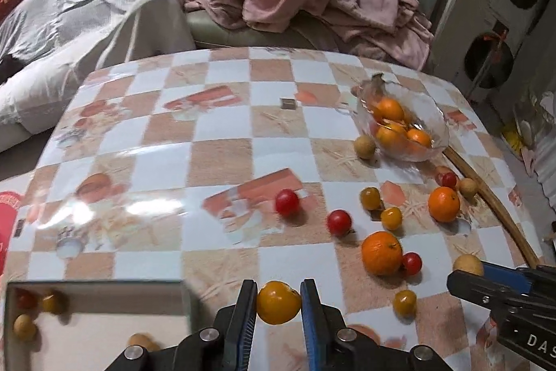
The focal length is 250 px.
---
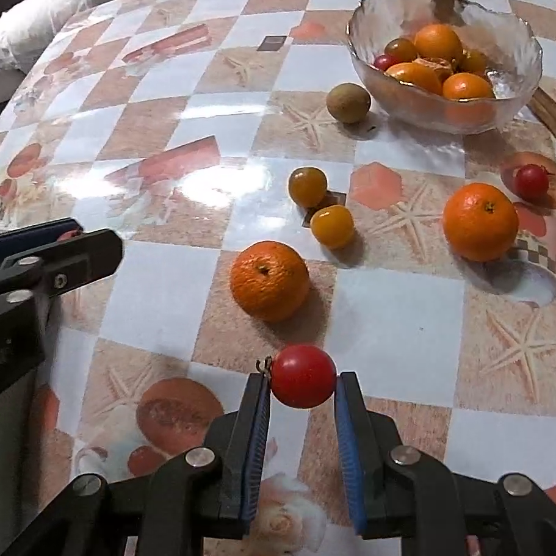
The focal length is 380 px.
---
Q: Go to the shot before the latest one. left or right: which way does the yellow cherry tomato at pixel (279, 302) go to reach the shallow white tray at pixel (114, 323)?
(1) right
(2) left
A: (2)
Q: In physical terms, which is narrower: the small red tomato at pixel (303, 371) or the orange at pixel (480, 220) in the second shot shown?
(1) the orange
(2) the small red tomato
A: (2)
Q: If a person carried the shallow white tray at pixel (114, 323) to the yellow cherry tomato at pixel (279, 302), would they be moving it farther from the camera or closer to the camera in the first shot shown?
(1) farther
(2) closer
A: (2)
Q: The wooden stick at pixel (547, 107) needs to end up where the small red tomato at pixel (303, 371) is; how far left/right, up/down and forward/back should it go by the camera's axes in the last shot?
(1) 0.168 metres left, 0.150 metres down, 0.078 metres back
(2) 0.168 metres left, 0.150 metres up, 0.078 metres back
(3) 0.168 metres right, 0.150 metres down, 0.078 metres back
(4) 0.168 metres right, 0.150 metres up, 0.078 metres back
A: (1)
